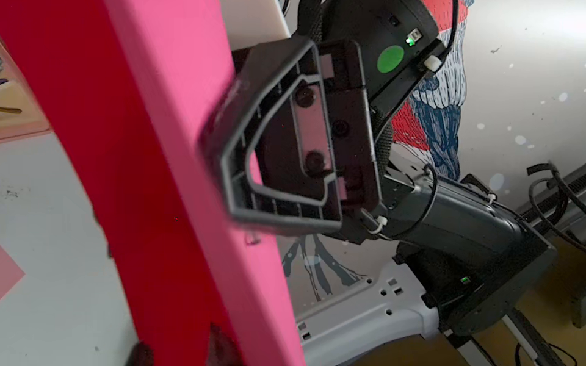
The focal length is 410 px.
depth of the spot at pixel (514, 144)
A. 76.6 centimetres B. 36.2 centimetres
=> A. 76.6 centimetres
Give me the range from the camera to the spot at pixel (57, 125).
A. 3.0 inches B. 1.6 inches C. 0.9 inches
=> A. 3.0 inches
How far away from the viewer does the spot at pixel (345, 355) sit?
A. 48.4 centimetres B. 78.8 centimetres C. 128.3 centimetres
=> A. 48.4 centimetres
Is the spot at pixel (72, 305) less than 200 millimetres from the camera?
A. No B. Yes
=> A. No
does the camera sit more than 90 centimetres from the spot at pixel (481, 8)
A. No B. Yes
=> A. No
